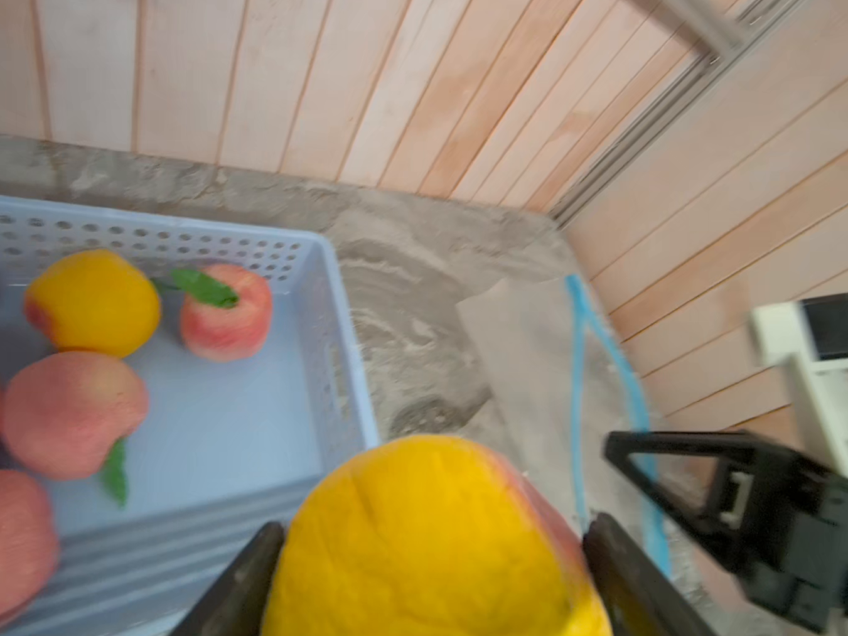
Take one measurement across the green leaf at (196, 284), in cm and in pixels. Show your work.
Actual size ~ 5.2 cm
Edge pixels: (171, 272), (235, 304)
Size in the image = sqrt((235 - 171)**2 + (304 - 272)**2) = 72 px
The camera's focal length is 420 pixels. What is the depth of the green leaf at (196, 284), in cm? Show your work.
Distance from the camera = focal length * actual size / size in the image = 420 * 5.2 / 72 = 30.3 cm
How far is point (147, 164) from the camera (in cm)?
42.9
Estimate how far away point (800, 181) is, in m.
0.569
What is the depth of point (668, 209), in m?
0.692
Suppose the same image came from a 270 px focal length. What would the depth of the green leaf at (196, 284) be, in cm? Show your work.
Distance from the camera = focal length * actual size / size in the image = 270 * 5.2 / 72 = 19.5 cm
